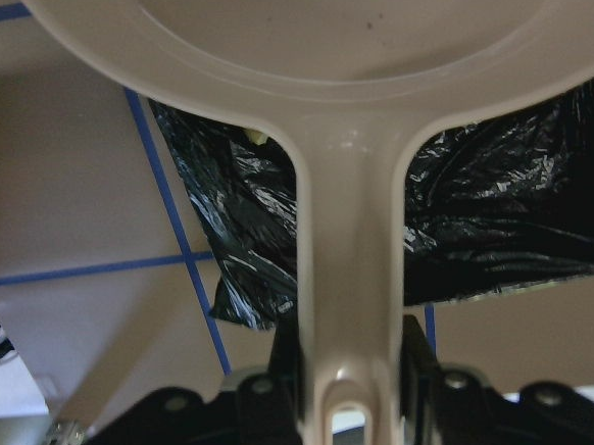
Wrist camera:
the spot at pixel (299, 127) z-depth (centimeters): 14.4
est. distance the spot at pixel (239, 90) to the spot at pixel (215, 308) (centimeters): 24.2
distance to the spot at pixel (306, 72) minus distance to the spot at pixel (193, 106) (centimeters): 4.1
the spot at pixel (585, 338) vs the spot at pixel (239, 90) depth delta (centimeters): 33.8
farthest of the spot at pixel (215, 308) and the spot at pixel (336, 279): spot at pixel (215, 308)
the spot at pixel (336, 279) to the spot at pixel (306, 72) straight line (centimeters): 8.6
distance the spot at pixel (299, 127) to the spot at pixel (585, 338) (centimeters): 50.4
